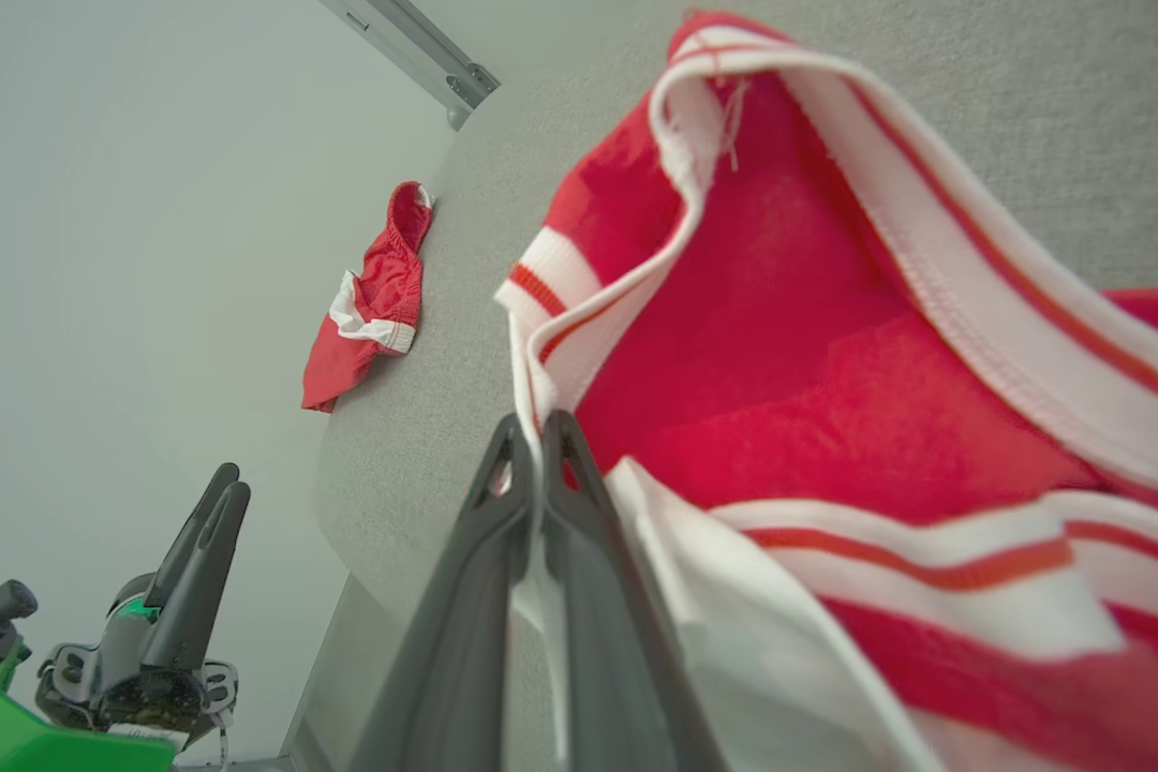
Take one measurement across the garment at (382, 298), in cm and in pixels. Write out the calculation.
Real size ~ 23.3 cm
Opposite edges: (331, 411), (429, 195)
Size in the image = sqrt((429 - 331)**2 + (411 - 195)**2) = 237 px
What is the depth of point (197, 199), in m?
0.755
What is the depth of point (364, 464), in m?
0.436
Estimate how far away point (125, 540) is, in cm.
74.0
